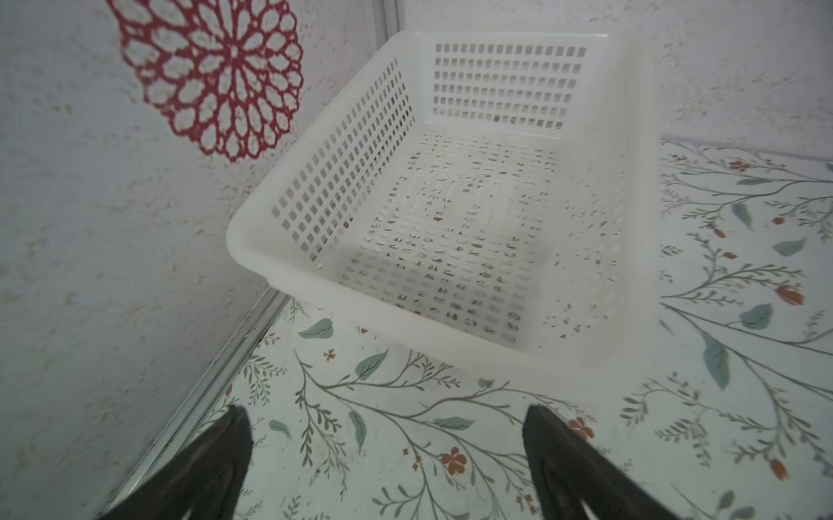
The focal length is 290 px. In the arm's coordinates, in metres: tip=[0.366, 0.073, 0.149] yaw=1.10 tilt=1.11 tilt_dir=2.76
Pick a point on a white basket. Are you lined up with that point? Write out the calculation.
White basket: at (252, 225)
Where the gripper would land if lowered vertically: (426, 460)
Gap right in the picture: about -0.107 m
Gap up in the picture: about 0.128 m
Picture right, in the arm's axes = (cos(yaw), sin(yaw)) = (cos(1.10), sin(1.10)) = (0.454, 0.891)
Picture up, in the arm's axes = (-sin(yaw), cos(yaw)) = (-0.891, 0.454)
Move = gap right * picture right + gap up * picture up = -0.107 * (0.454, 0.891) + 0.128 * (-0.891, 0.454) = (-0.163, -0.037) m
Goal = tip + move = (0.366, 0.073) + (-0.163, -0.037) = (0.203, 0.036) m
Length of the move = sqrt((-0.163)^2 + (-0.037)^2) = 0.167 m
Lined up (within 0.02 m)? 0.167 >= 0.02, so no
